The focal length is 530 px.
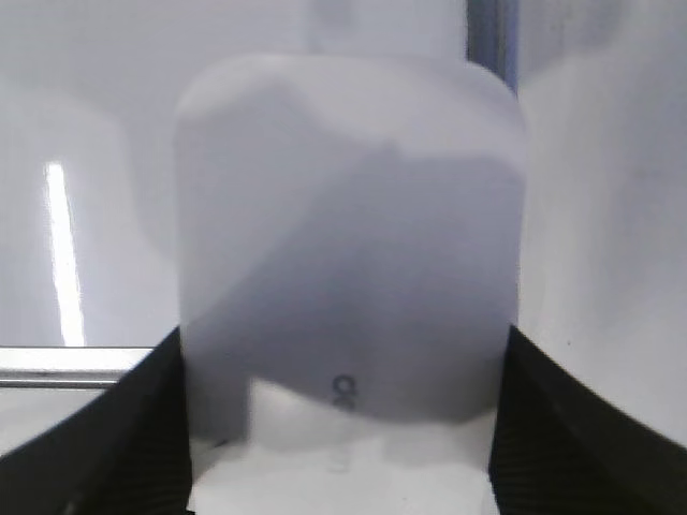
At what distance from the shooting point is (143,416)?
0.257ft

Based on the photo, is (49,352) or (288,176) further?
(49,352)

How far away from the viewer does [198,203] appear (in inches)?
3.64

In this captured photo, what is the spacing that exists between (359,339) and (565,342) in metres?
0.155

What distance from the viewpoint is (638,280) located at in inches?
8.43

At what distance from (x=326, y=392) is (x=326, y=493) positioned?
2.5 centimetres

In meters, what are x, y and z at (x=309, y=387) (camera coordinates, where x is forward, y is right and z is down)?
(0.101, -0.007, 0.029)

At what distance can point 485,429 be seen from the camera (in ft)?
0.344

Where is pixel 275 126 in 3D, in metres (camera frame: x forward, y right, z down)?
(0.090, -0.012, -0.019)

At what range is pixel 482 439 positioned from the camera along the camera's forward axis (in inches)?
4.23

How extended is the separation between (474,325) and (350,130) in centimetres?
4.3

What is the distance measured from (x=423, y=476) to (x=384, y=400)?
21mm

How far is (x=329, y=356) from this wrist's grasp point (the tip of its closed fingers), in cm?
2.2

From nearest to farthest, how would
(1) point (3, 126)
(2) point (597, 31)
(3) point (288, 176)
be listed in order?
(3) point (288, 176), (2) point (597, 31), (1) point (3, 126)

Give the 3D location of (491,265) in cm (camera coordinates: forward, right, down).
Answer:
(9.8, 2.7, 0.5)

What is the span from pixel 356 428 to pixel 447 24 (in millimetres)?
153

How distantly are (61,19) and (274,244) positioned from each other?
0.578 feet

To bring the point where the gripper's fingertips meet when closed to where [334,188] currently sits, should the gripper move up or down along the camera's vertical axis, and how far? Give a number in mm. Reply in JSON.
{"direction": "up", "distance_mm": 34}

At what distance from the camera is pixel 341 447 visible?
10.6 cm

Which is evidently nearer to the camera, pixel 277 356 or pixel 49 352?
pixel 277 356

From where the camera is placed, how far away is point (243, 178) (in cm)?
9.1

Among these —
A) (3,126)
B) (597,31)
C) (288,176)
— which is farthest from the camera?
(3,126)

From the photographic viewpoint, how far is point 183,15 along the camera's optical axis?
20.5 cm

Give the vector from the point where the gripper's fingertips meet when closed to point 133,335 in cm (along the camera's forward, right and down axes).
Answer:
(11.3, -9.3, 1.8)

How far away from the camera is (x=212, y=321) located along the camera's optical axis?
0.098 meters

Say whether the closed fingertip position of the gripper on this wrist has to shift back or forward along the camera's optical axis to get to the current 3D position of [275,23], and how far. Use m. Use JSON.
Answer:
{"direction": "forward", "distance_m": 0.082}
